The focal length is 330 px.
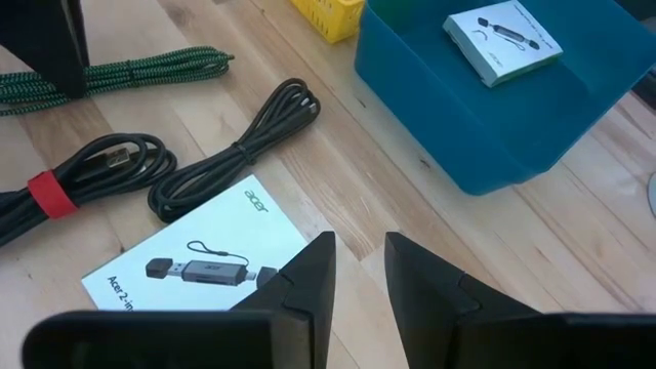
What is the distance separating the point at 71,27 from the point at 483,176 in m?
0.287

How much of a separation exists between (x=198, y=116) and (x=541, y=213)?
30.1 centimetres

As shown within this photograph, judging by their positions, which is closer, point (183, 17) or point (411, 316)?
point (411, 316)

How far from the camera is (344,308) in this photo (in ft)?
0.736

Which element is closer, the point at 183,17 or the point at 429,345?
the point at 429,345

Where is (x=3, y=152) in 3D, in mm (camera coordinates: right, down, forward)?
(-215, -23, 218)

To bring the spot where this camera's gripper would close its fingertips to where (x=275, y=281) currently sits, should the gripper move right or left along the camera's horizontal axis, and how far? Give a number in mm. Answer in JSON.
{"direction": "left", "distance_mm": 22}

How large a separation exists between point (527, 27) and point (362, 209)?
0.293 m

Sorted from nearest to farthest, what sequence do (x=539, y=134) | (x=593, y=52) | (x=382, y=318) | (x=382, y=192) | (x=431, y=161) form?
(x=382, y=318)
(x=382, y=192)
(x=431, y=161)
(x=539, y=134)
(x=593, y=52)

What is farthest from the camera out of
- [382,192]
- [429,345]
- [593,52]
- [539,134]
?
[593,52]

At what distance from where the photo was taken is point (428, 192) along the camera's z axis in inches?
10.84

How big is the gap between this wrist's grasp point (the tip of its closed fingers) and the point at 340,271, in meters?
0.131

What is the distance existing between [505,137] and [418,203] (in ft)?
0.409

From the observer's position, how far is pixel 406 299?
0.085 metres

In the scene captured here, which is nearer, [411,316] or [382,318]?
[411,316]

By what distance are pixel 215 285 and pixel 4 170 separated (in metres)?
0.159

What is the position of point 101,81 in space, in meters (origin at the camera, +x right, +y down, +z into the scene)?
(-0.165, -0.076, 0.239)

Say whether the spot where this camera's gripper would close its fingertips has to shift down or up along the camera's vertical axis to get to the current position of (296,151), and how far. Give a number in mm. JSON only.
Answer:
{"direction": "up", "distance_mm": 47}

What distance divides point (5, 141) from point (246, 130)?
0.516ft

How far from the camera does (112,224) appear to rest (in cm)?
21.4

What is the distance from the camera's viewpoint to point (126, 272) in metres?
0.190

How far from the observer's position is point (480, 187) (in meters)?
0.263

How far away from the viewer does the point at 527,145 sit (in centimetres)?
32.0

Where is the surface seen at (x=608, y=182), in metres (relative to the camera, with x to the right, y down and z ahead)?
(0.273, -0.004, 0.323)

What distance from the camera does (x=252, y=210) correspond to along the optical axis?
0.724 ft

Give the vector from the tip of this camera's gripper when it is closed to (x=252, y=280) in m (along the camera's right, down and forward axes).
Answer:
(-0.058, 0.039, 0.094)

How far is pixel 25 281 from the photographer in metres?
0.192
